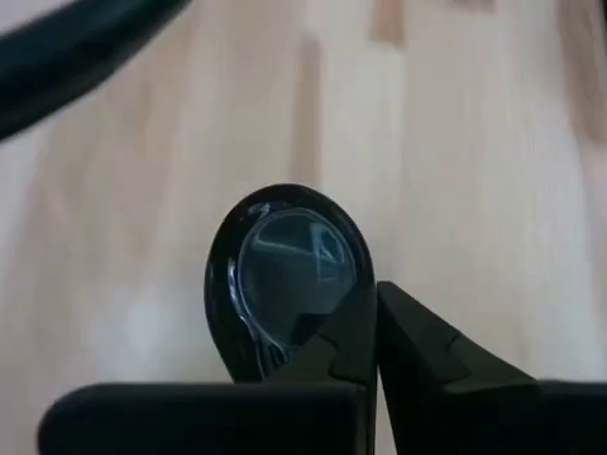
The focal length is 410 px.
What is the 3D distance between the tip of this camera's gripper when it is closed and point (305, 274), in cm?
2.2

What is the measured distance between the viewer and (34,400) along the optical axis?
0.433ft

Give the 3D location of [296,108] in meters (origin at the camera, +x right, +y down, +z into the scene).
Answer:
(-0.002, -0.047, 0.164)

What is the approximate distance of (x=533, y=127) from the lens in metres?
0.166

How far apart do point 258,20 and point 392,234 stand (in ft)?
0.347

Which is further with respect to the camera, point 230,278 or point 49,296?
point 49,296

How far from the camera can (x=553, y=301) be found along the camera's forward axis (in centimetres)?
14.7

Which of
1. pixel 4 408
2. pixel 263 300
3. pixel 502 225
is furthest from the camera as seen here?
pixel 502 225

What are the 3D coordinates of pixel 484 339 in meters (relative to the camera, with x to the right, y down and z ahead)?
(0.066, 0.040, 0.142)

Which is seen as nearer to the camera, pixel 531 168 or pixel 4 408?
pixel 4 408

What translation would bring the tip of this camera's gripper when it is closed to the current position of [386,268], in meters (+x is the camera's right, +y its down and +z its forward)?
(0.011, -0.005, 0.040)

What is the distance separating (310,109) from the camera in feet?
0.538

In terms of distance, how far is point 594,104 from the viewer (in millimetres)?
170

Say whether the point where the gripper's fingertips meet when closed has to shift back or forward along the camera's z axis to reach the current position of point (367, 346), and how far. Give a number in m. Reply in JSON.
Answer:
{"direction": "back", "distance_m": 0.039}

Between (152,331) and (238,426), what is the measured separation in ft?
0.369

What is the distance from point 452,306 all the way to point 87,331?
12.4 centimetres

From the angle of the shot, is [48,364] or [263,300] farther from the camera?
[48,364]

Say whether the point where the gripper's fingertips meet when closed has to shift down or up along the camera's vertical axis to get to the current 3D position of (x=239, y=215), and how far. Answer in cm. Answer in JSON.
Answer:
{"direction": "up", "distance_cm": 2.3}

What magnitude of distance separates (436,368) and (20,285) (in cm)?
13.8

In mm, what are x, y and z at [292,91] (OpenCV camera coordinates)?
(-4, -54, 166)

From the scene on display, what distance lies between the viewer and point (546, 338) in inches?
5.63

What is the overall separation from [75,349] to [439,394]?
0.123 meters

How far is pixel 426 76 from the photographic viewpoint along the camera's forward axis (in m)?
0.170

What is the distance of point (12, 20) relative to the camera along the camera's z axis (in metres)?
0.168

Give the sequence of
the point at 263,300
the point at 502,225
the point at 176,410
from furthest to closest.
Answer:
1. the point at 502,225
2. the point at 263,300
3. the point at 176,410

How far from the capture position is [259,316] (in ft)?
0.354
